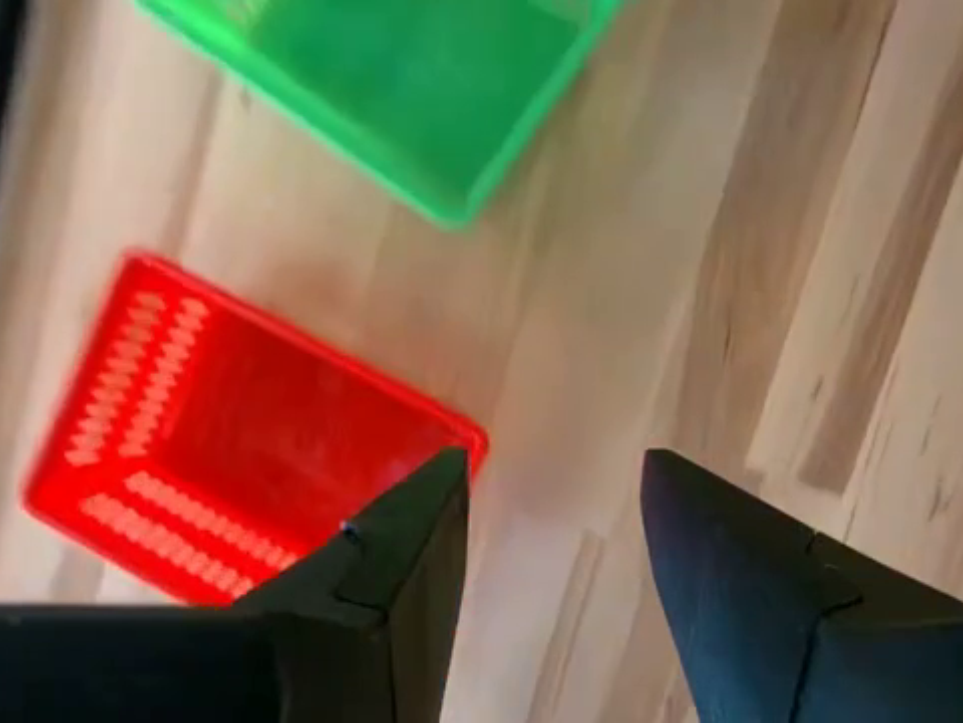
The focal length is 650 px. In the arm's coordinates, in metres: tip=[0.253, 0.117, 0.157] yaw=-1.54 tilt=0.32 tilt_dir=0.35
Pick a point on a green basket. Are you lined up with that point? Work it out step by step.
Green basket: pixel (426, 81)
Spot straight below the gripper: (575, 391)
Error right in the image ≈ -0.064 m
Error up in the image ≈ 0.134 m
Image right, in the arm's axes = (cos(yaw), sin(yaw)) = (cos(-1.54), sin(-1.54)) = (0.031, -1.000)
Image up, in the arm's axes = (-sin(yaw), cos(yaw)) = (1.000, 0.031)
Move = error right × image right + error up × image up = -0.064 × (0.031, -1.000) + 0.134 × (1.000, 0.031) = (0.132, 0.068) m
Goal = tip + move = (0.253, 0.117) + (0.132, 0.068) = (0.385, 0.185) m
Length of the move = √(0.132² + 0.068²) = 0.148 m
Lined up (within 0.02 m)? 0.148 ≥ 0.02, so no
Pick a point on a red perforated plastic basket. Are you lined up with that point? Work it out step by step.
Red perforated plastic basket: pixel (233, 434)
Spot straight below the gripper: (575, 391)
Error right in the image ≈ -0.156 m
Error up in the image ≈ -0.020 m
Image right, in the arm's axes = (cos(yaw), sin(yaw)) = (cos(-1.54), sin(-1.54)) = (0.031, -1.000)
Image up, in the arm's axes = (-sin(yaw), cos(yaw)) = (1.000, 0.031)
Move = error right × image right + error up × image up = -0.156 × (0.031, -1.000) + (-0.020) × (1.000, 0.031) = (-0.025, 0.155) m
Goal = tip + move = (0.253, 0.117) + (-0.025, 0.155) = (0.228, 0.272) m
Length of the move = √((-0.025)² + 0.155²) = 0.157 m
Lined up (within 0.02 m)? 0.157 ≥ 0.02, so no
